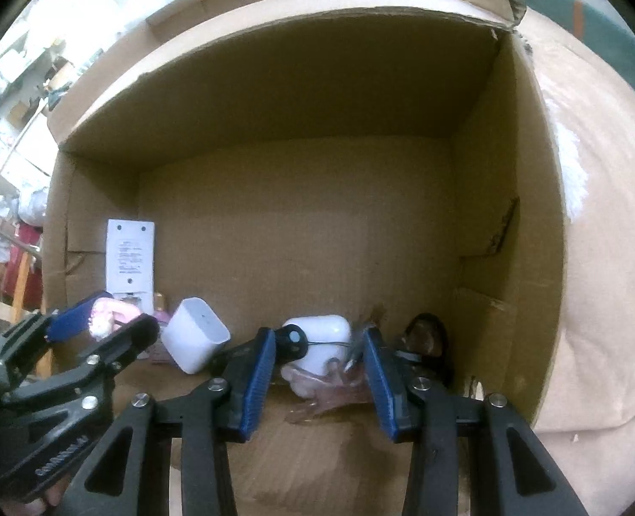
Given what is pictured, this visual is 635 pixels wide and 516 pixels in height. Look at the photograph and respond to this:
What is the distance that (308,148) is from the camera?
0.545ft

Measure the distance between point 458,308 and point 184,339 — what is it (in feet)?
0.599

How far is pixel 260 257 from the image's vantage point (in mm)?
174

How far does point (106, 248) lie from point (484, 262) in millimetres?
271

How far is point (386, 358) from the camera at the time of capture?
0.090m

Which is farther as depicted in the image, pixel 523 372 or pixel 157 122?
pixel 157 122

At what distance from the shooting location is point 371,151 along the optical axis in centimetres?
15.6

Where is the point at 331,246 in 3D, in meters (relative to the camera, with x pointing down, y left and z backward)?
(-0.007, -0.009, -0.162)

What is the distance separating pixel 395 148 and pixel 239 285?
0.140 meters

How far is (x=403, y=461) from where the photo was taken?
91 millimetres

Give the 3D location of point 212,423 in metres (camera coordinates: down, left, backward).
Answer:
(0.046, 0.030, -0.059)

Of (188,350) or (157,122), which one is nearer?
(157,122)

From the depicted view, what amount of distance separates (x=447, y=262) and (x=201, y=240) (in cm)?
17.3

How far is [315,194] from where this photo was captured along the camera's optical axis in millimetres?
165

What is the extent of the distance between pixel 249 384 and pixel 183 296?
14.0cm

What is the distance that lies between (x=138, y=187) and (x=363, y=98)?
0.706 feet

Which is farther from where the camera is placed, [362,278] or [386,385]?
[362,278]

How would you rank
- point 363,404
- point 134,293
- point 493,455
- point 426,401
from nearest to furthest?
point 493,455 → point 426,401 → point 363,404 → point 134,293

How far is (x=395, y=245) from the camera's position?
153 millimetres

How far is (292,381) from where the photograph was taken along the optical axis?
13.8cm

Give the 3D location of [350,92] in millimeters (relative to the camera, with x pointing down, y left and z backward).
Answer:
(-80, -16, -108)

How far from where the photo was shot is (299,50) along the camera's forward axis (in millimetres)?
78

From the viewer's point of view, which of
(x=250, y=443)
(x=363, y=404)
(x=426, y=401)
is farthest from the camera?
(x=363, y=404)
